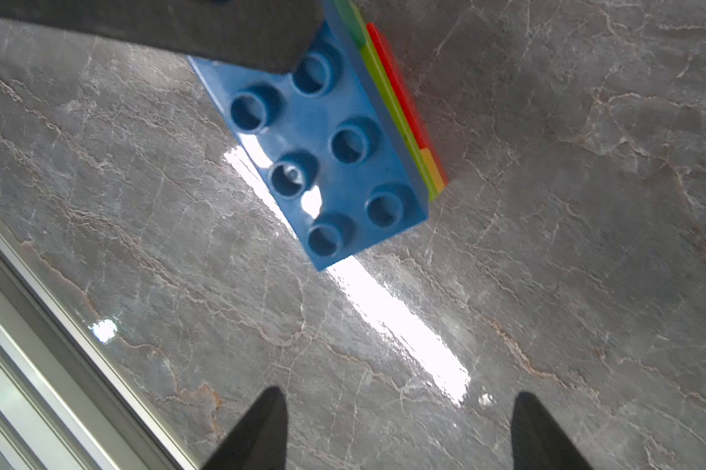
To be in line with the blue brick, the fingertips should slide 0.02 metres to the left.
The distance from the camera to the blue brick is 0.09 metres.
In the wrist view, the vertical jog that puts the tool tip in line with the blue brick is 0.06 metres up.
